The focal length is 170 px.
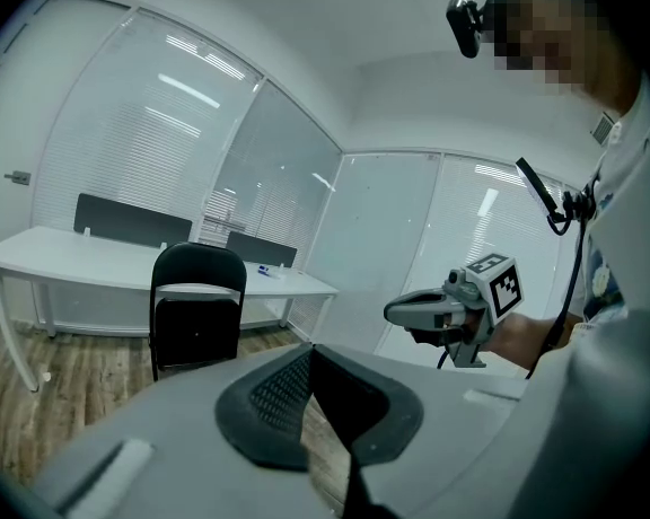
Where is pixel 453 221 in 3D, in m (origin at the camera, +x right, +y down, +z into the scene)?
(1.088, -0.320, 1.261)

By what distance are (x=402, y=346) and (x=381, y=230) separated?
42.50 inches

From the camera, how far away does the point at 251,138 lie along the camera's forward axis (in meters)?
1.139

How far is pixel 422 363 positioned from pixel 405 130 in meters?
2.336

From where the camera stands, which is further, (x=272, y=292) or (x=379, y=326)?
(x=379, y=326)

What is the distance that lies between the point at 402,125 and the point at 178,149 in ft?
7.142

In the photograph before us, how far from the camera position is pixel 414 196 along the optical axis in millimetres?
1470

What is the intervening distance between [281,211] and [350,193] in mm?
817

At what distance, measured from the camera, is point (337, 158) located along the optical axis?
6.561 ft

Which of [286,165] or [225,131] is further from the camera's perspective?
[286,165]

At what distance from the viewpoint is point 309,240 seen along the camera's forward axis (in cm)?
204.4

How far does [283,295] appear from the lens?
3.706ft

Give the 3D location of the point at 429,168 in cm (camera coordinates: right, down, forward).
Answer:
(101.3, -86.7, 140.7)

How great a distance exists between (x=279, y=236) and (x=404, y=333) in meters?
1.486

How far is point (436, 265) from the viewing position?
1.300 m

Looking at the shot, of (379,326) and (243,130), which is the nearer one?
(243,130)

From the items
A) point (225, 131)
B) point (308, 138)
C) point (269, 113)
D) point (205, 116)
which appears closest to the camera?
point (205, 116)

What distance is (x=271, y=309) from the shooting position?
1963 mm

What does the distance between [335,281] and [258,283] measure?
92.9 centimetres

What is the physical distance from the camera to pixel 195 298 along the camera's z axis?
0.667 metres

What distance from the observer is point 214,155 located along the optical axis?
978 mm

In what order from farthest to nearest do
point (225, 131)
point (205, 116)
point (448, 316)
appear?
point (225, 131) > point (205, 116) > point (448, 316)

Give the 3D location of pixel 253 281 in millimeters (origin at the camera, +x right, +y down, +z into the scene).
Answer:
(-478, 148, 1068)
